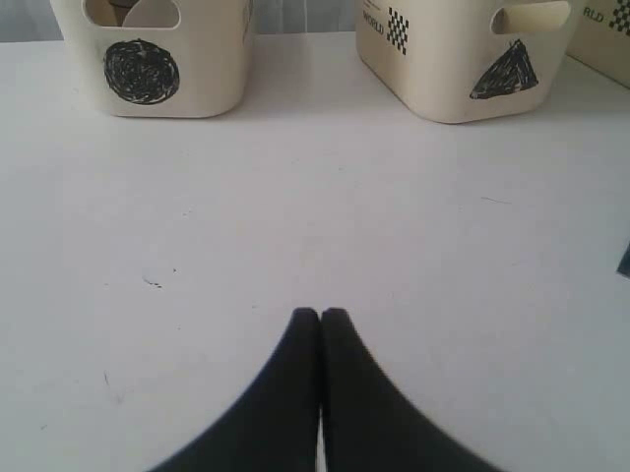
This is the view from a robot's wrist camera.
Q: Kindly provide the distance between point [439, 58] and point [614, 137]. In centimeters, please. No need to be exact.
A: 20 cm
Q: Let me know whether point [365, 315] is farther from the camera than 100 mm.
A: Yes
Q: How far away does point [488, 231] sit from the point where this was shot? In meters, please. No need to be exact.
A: 0.36 m
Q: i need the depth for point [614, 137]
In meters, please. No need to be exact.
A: 0.48 m
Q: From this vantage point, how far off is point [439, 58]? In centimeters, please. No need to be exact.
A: 44 cm
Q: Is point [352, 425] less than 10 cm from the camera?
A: Yes
